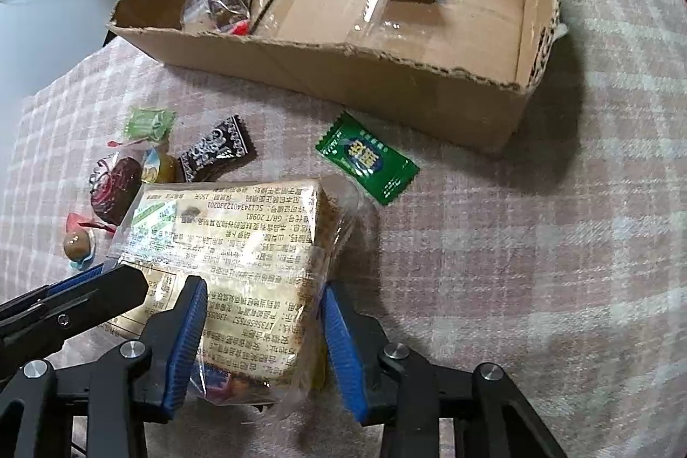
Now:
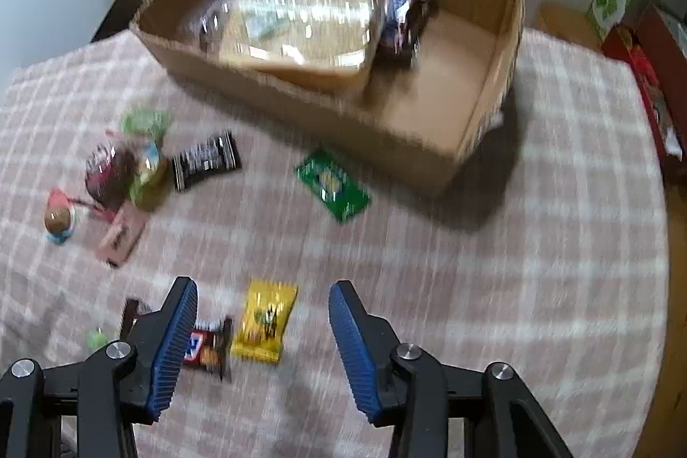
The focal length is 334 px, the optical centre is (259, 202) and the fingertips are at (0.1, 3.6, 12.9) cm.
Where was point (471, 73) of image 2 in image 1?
out of view
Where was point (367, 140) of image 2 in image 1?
[397, 87]
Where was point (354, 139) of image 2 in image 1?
[381, 93]
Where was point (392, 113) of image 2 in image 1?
[424, 53]
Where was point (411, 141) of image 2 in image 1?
[455, 74]
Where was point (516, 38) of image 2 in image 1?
out of view
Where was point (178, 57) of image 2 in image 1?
[160, 42]
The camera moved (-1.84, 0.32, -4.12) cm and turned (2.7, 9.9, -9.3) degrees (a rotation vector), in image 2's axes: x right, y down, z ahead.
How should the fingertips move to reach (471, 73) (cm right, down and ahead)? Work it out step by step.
Same point in image 1: out of view, so can't triangulate
Estimated depth ≈ 19.0 cm
Right of the camera ≈ 15.2 cm
Down from the camera ≈ -9.3 cm
From the fingertips = (right, down, depth) - fingertips = (15.2, -9.3, 19.0) - (0.1, 3.6, 12.9) = (15.1, -12.9, 6.1) cm
Between the fingers? no
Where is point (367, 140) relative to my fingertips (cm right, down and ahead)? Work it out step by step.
Same point in image 1: (397, 87)
Lens distortion: too large to triangulate
Estimated depth ≈ 16.2 cm
Right of the camera ≈ 5.5 cm
Down from the camera ≈ -3.2 cm
From the fingertips = (right, down, depth) - fingertips = (5.5, -3.2, 16.2) - (0.1, 3.6, 12.9) = (5.4, -6.8, 3.3) cm
Between the fingers? no
